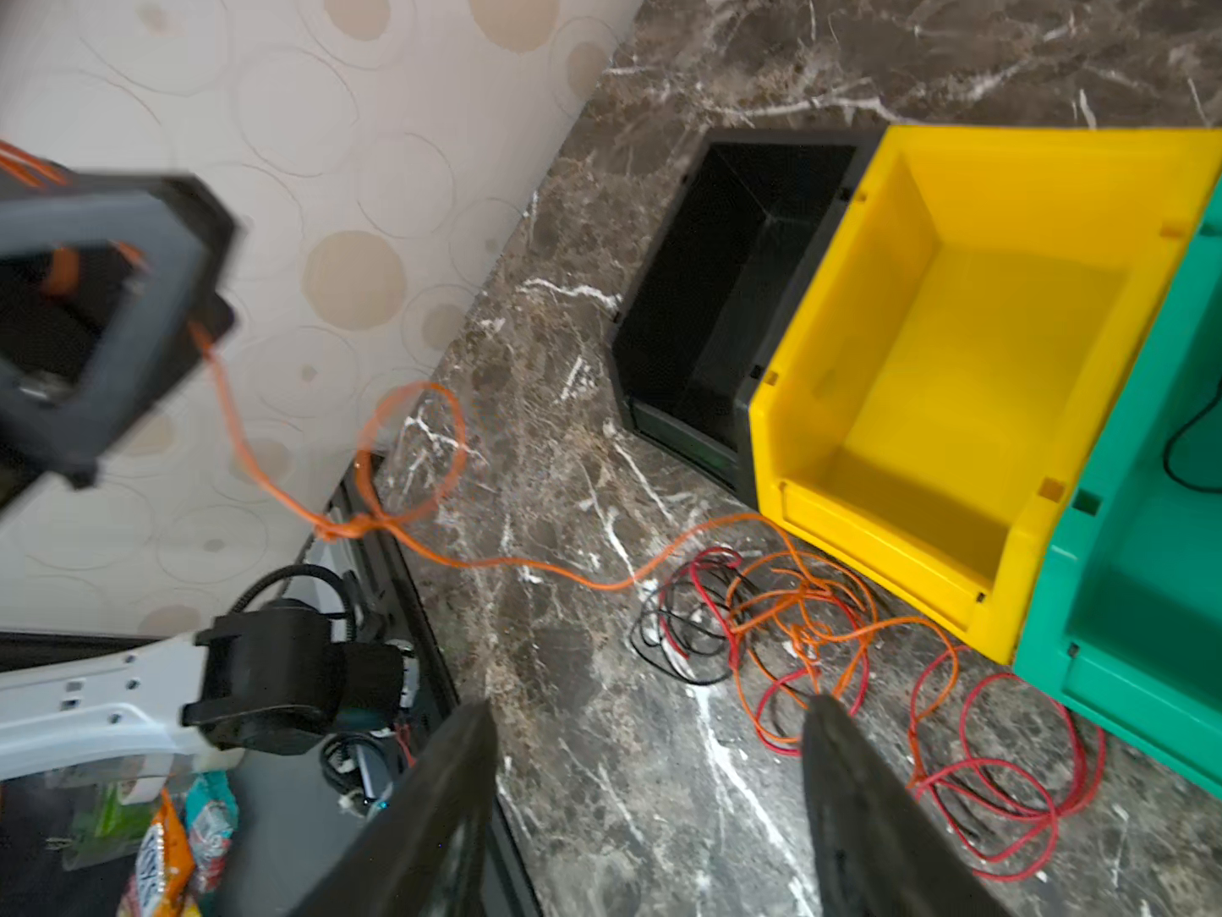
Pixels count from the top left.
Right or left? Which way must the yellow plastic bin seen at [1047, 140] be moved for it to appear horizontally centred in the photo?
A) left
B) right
A
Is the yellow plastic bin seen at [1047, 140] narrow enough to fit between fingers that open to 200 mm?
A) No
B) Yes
B
